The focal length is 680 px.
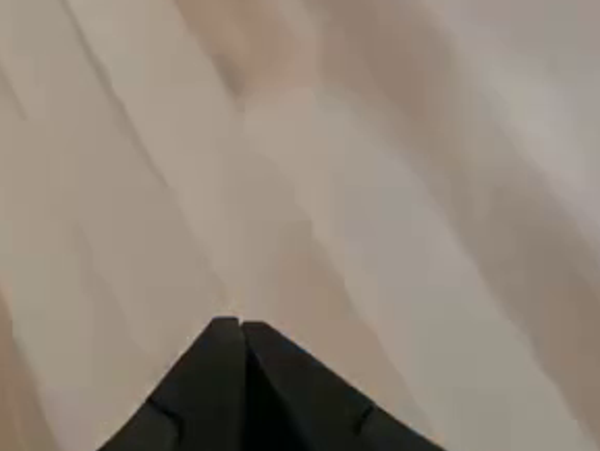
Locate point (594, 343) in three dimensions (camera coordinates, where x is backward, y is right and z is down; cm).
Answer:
(-25.4, 10.0, 4.1)

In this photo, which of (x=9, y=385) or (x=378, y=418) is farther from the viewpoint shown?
(x=9, y=385)

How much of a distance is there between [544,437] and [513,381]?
21 millimetres

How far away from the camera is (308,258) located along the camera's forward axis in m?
0.28

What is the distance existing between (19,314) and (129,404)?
67mm

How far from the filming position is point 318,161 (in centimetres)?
28.1

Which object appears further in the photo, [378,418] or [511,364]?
[511,364]

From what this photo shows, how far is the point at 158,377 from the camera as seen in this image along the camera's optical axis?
27.6cm

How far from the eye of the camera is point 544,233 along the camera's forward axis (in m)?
0.26

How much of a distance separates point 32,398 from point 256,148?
14.7 centimetres

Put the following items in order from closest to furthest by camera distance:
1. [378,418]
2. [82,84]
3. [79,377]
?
[378,418] < [79,377] < [82,84]

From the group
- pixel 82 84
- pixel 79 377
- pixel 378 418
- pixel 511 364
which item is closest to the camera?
pixel 378 418

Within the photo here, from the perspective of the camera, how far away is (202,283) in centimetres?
28.0

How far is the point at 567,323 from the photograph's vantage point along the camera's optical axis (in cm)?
25.6

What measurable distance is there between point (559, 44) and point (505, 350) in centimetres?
11.6

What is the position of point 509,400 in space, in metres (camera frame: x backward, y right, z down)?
(-0.255, 0.072, 0.062)

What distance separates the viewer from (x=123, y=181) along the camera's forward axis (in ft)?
0.96

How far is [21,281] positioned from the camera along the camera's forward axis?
0.964 feet

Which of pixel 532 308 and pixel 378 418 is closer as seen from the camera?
pixel 378 418

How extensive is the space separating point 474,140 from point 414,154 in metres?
0.02

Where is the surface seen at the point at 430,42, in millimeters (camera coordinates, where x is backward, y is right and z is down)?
(-282, 50, -72)

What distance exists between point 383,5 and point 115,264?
15.6 cm

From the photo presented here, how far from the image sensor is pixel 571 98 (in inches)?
10.61
